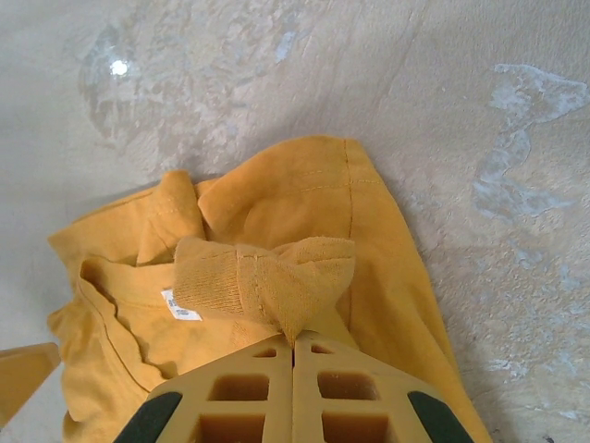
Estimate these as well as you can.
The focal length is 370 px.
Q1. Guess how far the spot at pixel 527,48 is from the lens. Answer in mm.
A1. 133 mm.

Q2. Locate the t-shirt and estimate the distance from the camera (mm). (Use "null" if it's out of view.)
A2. 387,277, 143 mm

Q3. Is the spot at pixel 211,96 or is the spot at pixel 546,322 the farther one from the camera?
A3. The spot at pixel 211,96.

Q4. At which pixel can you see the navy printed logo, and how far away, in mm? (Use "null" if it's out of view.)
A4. null

